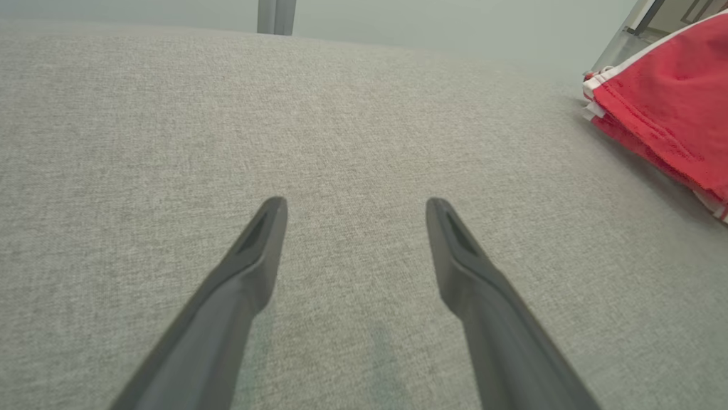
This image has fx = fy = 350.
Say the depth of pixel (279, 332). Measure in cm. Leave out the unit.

12.8

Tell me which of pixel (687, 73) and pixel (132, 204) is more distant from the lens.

pixel (687, 73)

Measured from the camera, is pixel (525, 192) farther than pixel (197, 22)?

no

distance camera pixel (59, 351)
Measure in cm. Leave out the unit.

10.4

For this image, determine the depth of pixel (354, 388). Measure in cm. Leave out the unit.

12.5

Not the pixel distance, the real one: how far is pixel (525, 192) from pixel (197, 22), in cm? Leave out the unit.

60.4

